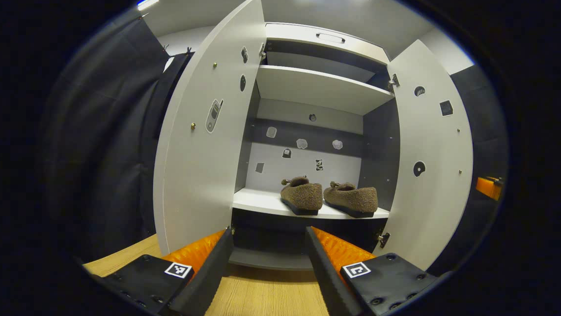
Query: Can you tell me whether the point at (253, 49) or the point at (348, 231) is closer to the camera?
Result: That would be the point at (253, 49).
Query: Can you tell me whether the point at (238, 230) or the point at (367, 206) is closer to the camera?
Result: That would be the point at (367, 206).
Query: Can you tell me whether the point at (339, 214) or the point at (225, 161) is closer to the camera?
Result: That would be the point at (225, 161).
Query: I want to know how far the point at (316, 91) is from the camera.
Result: 523mm from the camera.
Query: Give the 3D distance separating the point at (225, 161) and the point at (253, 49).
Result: About 319mm.
